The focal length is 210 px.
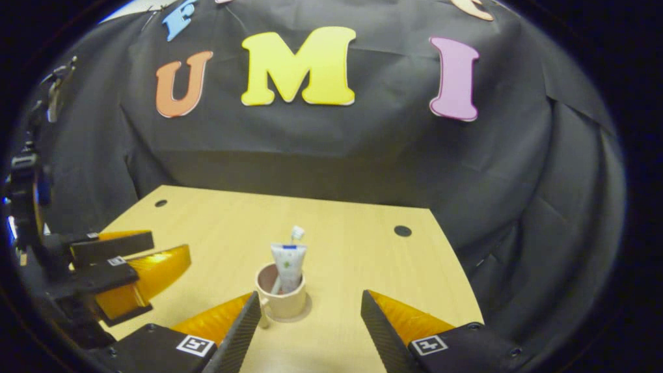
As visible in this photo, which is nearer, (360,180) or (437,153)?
(437,153)

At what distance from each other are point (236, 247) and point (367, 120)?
50.8 centimetres

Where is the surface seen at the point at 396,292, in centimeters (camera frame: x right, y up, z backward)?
(13.8, -23.9, -35.9)

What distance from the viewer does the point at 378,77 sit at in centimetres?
49.0

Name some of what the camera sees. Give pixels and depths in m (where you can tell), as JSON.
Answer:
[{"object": "cup", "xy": [281, 301], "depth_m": 0.251}, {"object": "coaster", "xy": [308, 303]}]

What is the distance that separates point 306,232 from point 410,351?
0.49 meters

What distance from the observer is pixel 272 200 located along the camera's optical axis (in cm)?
67.4

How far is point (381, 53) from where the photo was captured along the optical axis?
0.46m

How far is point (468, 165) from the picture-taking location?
552 mm

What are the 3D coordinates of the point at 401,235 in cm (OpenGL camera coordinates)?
(19.6, -15.0, -54.5)

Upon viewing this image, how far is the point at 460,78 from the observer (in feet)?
1.41

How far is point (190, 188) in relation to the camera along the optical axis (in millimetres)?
709

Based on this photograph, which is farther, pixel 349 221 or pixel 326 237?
pixel 349 221

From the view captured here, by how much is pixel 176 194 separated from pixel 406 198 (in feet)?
2.80

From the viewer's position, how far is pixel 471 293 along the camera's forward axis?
336 millimetres

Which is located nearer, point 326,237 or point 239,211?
point 326,237

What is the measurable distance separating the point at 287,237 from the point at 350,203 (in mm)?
270

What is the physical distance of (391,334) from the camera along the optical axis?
0.258 ft
